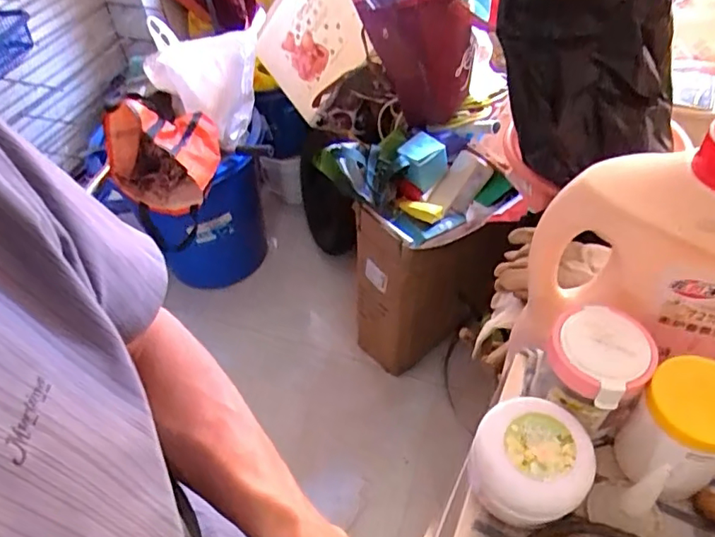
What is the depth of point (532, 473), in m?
0.384
